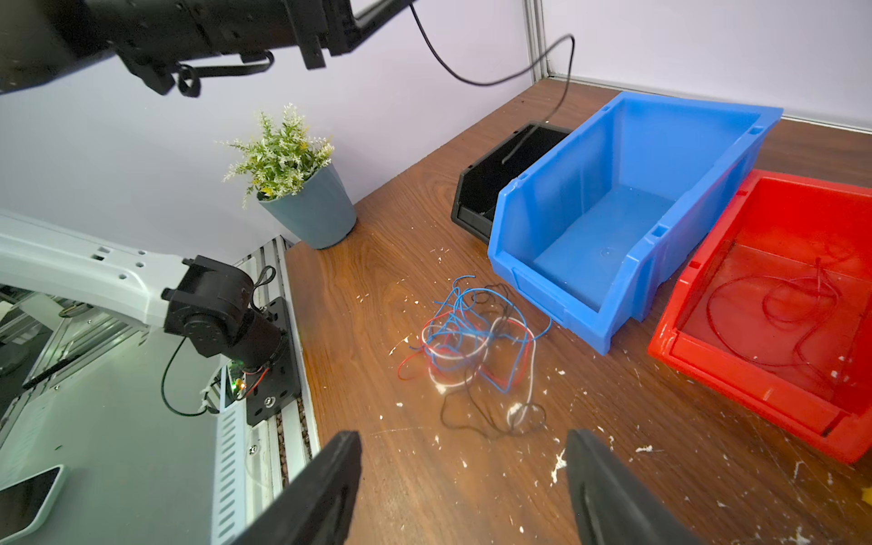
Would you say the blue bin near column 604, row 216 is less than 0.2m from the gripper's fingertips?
no
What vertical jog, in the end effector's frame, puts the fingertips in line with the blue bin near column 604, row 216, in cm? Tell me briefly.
Move the gripper 3.2cm down.
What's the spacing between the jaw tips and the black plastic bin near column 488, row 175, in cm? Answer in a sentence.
The Euclidean distance from the gripper fingertips to the black plastic bin near column 488, row 175 is 42.4cm.
